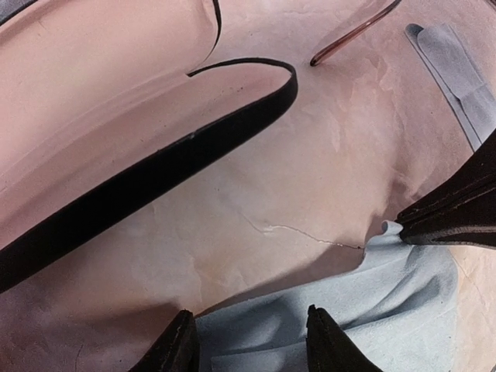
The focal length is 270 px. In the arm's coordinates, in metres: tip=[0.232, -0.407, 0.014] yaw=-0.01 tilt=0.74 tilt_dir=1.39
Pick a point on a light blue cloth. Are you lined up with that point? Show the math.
Light blue cloth: pixel (395, 304)
Spot straight below the gripper: (249, 319)
Gap right in the picture ≈ 0.070 m
Gap up in the picture ≈ -0.002 m
Picture right, in the arm's axes = (cos(yaw), sin(yaw)) = (cos(-0.01), sin(-0.01)) = (1.000, -0.010)
Picture up, in the arm's axes = (-sin(yaw), cos(yaw)) = (0.010, 1.000)
Move = gap right × picture right + gap up × picture up = 0.070 × (1.000, -0.010) + (-0.002) × (0.010, 1.000) = (0.070, -0.003) m
Goal = tip + move = (0.232, -0.407) + (0.070, -0.003) = (0.302, -0.410) m
Length of the move = √(0.070² + (-0.003)²) = 0.070 m
Lined up (within 0.02 m)? 0.070 ≥ 0.02, so no
